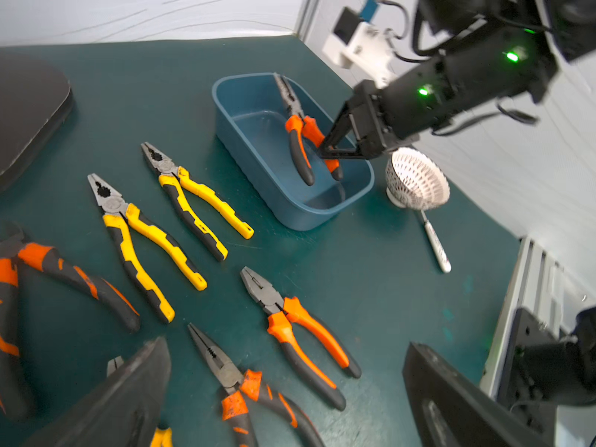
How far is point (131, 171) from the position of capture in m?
0.296

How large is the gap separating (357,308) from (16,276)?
0.339 metres

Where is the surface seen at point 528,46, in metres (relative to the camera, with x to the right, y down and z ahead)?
(0.158, -0.114, 0.175)

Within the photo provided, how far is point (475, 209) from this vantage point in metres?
0.544

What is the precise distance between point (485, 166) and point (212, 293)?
0.602 meters

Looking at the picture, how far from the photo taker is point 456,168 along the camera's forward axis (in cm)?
59.3

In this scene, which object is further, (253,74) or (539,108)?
(539,108)

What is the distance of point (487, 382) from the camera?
0.338 m

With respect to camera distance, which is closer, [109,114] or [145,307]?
[145,307]

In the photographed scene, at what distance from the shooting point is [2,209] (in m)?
0.227

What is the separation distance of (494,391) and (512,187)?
0.393m

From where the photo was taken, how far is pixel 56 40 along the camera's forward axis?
1.165 feet

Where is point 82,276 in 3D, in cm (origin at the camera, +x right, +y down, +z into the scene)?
(-18.8, 4.3, 21.1)

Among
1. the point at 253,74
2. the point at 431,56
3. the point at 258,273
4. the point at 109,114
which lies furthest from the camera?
the point at 253,74

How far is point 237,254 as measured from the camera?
0.974 feet

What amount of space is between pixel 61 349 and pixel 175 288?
9.3cm

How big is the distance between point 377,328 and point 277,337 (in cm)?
13.4

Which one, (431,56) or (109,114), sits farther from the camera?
(109,114)

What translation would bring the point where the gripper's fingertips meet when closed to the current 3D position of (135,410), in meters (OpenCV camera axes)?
(-0.046, 0.006, -0.020)

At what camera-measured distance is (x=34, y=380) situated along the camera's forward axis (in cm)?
18.5

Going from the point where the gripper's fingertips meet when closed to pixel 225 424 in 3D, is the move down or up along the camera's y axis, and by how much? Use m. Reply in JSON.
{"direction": "down", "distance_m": 0.115}

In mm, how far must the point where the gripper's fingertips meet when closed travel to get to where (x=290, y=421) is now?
173

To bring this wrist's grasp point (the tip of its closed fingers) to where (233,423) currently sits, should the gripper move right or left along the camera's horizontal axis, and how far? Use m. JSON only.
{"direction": "left", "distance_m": 0.050}

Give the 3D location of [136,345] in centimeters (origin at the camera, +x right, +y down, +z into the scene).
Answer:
(-14.3, 10.1, 21.9)

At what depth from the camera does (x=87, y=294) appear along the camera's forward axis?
0.729ft

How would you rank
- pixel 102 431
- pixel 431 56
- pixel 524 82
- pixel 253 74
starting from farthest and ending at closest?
pixel 253 74 > pixel 431 56 > pixel 524 82 > pixel 102 431

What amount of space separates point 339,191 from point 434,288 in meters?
0.196
